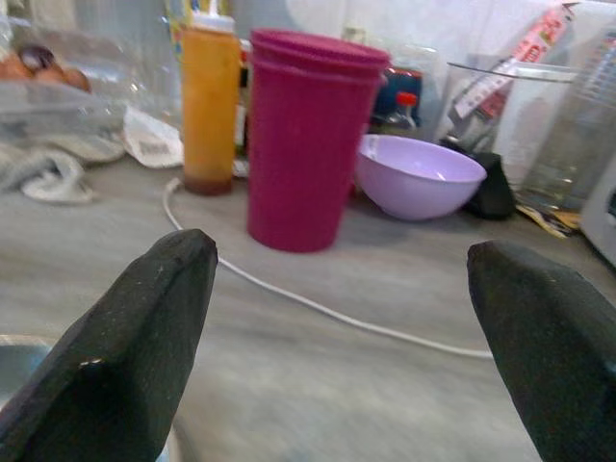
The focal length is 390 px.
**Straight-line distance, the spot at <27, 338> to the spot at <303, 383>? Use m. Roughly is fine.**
approx. 0.13 m

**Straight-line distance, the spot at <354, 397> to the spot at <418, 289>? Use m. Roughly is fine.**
approx. 0.12 m

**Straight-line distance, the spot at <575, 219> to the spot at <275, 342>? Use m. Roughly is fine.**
approx. 0.44 m

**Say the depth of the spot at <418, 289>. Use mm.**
approx. 308 mm

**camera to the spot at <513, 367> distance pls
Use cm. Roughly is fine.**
approx. 8 cm

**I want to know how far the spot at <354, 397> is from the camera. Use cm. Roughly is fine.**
approx. 21 cm

